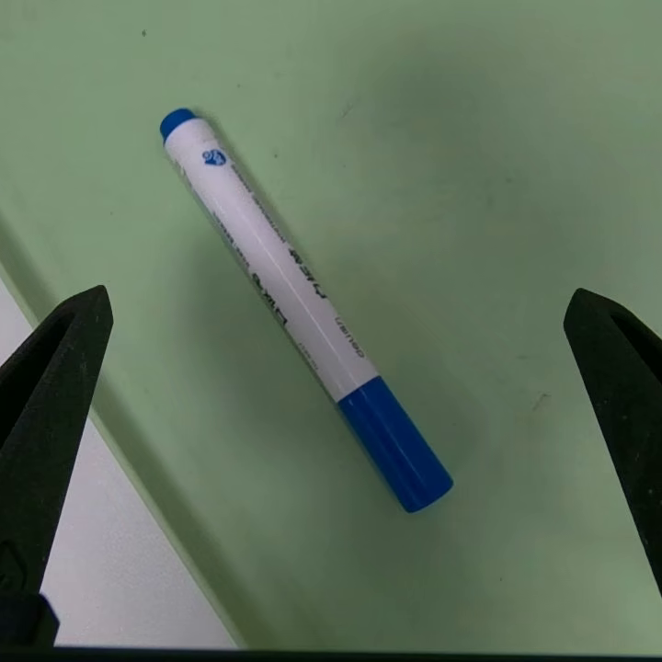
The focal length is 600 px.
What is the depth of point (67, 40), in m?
0.215
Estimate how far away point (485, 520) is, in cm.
17.8
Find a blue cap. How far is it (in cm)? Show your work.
Pixel: (395, 444)
Edges: (358, 388), (433, 501)
Apparent size = √((433 − 358)² + (501 − 388)²) = 136 px
Real size ≈ 3.8 cm
Distance = focal length × real size ÷ apparent size = 600 × 3.8 ÷ 136 = 16.8 cm
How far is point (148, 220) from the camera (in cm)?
20.3
